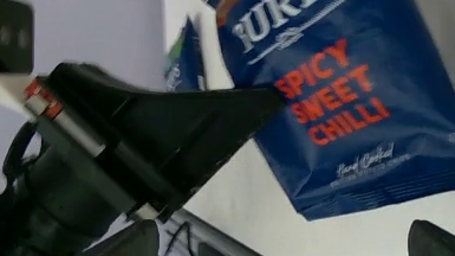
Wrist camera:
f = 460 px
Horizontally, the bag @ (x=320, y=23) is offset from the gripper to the right.
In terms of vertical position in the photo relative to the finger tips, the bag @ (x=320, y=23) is further up.
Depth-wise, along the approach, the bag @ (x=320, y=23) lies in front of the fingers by 0.13 m.
